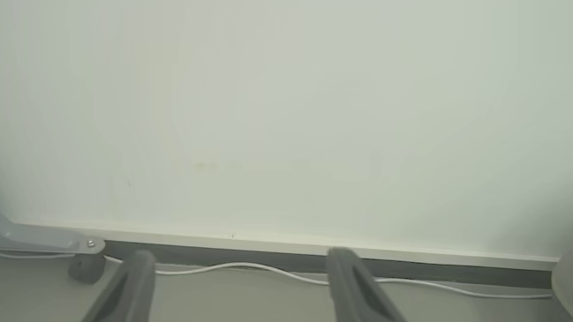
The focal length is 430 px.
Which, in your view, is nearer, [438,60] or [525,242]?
[438,60]

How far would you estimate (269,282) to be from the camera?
30.92 inches

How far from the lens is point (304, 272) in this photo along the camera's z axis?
816mm

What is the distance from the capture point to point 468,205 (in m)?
0.773

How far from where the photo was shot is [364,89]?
665 mm

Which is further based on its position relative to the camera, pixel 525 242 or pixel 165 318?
pixel 525 242

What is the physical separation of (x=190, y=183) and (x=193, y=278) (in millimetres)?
182

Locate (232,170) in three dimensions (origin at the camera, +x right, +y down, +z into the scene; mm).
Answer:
(-88, 16, 722)

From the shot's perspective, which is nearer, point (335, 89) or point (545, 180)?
point (335, 89)

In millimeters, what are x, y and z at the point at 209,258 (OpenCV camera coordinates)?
(-144, 185, 798)

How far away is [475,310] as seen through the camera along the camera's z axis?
78.8cm

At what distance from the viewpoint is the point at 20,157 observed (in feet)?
2.264

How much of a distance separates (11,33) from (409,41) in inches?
21.75

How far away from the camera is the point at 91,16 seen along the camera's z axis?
0.596m

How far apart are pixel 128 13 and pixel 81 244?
0.397 m

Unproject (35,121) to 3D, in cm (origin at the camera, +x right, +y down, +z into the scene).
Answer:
(-39.3, -6.5, 66.1)

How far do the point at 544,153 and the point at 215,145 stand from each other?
20.73 inches

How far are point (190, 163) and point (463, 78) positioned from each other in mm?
431

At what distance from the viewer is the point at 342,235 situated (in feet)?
2.608

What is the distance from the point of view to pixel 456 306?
2.591 feet

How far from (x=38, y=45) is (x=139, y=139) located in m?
0.192
